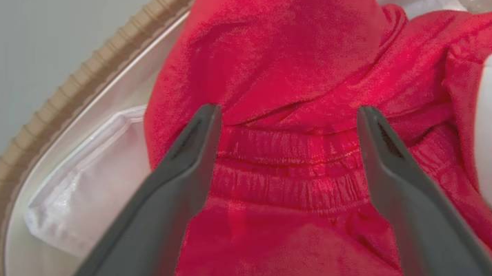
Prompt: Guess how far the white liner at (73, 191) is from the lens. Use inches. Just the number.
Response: 6.2

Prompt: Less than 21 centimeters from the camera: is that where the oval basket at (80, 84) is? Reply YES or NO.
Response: YES.

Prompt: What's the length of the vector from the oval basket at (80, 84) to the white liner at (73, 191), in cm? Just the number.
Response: 5.0

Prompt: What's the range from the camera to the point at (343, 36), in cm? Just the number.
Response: 13.7

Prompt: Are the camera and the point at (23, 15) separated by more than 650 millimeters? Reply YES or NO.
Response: NO.

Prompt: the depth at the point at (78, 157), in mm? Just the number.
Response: 154

